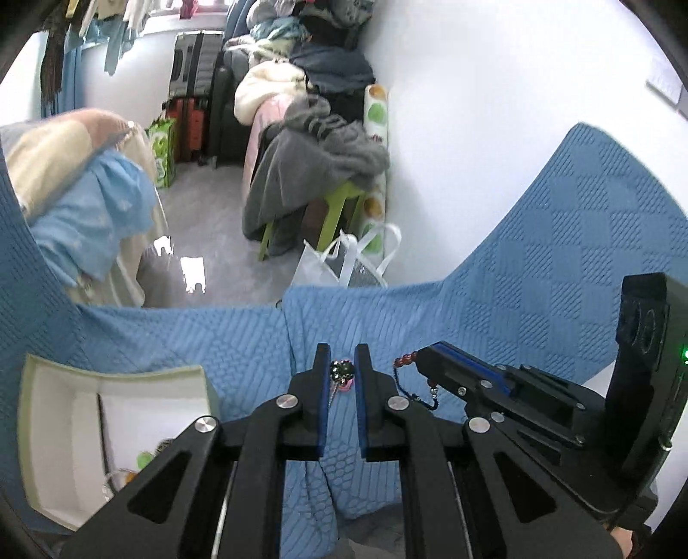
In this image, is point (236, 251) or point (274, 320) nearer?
point (274, 320)

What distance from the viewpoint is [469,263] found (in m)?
0.502

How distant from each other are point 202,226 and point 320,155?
68.8 centimetres

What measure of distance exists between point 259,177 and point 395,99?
0.604m

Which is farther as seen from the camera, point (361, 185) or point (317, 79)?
point (317, 79)

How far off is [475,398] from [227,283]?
3.057ft

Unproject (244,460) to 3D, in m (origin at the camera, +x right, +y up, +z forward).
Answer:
(-0.024, -0.044, 0.053)

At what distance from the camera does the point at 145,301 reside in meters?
0.731

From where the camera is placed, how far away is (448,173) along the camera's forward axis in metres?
0.656

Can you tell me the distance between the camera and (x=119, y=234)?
1.441 ft

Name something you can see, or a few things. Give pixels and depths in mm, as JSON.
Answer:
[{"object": "blue cloth", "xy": [538, 301], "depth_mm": 374}]

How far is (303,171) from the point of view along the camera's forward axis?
0.670m

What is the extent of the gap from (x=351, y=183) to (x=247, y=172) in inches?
24.78

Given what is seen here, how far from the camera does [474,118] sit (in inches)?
21.04

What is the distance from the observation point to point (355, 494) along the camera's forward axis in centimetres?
25.0

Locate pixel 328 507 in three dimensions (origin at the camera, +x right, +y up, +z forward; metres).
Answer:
(-0.014, -0.264, 0.230)

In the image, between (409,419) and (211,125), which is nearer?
(409,419)

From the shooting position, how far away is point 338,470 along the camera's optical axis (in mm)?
266
